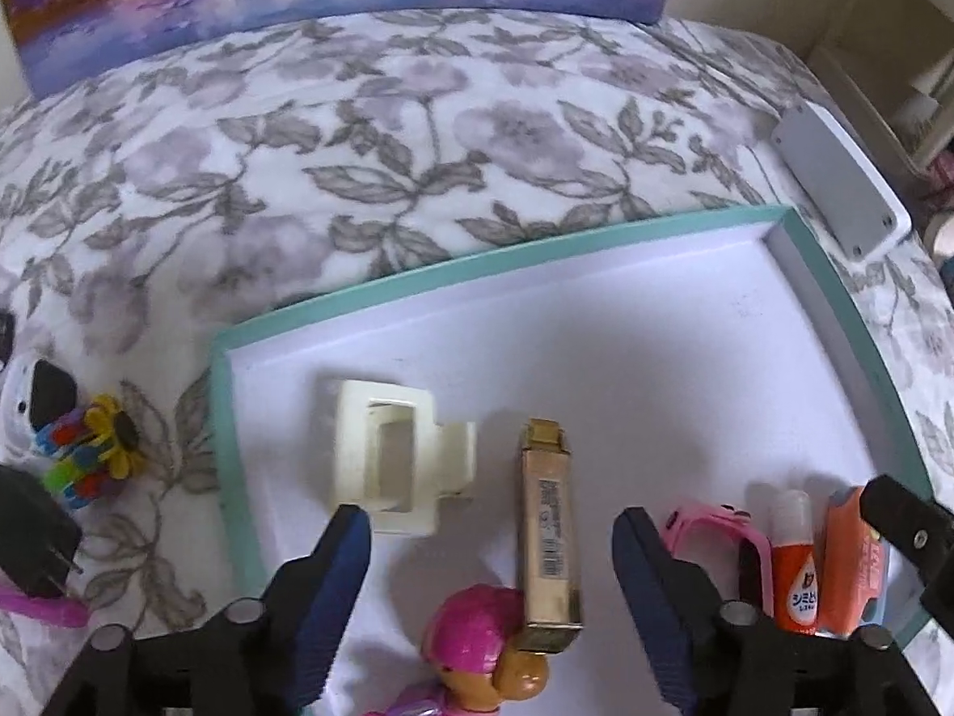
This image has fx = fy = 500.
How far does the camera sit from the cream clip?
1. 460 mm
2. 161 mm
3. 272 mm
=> 2
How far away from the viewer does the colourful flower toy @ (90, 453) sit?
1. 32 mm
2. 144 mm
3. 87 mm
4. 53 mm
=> 2
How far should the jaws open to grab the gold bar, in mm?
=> 16 mm
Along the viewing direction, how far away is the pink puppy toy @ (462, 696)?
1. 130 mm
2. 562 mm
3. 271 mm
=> 1
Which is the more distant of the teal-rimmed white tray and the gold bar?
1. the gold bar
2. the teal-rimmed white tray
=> 2
